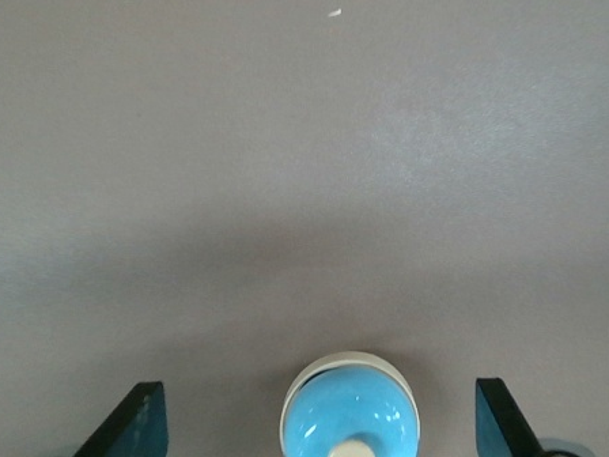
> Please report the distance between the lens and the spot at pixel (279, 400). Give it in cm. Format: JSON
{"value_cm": 25.6}
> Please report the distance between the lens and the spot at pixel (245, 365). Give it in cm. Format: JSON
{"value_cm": 25.6}
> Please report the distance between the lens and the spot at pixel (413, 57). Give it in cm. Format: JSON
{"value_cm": 23.9}
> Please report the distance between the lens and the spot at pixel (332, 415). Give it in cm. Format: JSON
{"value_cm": 21.9}
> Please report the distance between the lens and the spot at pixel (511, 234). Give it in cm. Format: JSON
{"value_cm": 24.1}
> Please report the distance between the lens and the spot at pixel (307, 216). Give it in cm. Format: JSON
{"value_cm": 24.9}
